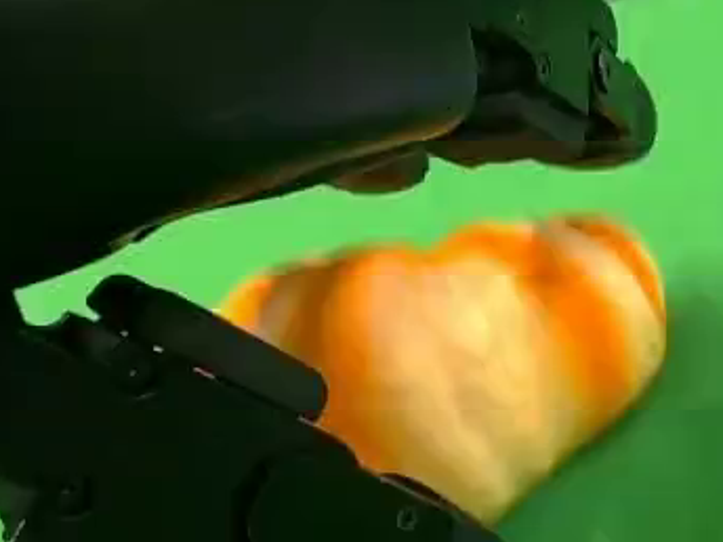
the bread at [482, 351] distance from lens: 14.3 cm
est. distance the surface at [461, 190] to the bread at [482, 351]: 18.3 cm
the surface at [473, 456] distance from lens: 14.1 cm
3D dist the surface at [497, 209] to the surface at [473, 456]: 16.2 cm
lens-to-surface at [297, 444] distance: 9.4 cm
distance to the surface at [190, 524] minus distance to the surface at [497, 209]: -20.3 cm
